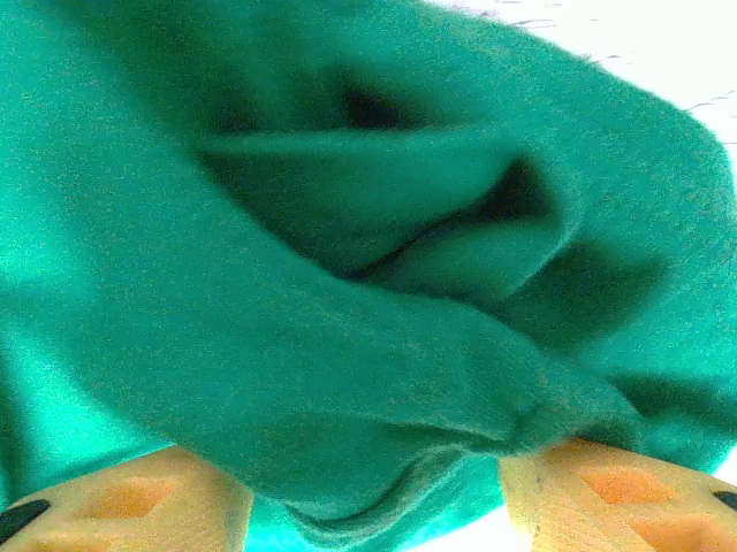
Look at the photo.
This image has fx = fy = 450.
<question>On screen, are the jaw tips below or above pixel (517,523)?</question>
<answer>above</answer>
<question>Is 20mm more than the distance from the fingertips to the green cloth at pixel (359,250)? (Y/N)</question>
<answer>N</answer>
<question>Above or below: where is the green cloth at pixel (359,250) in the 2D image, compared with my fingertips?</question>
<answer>above</answer>
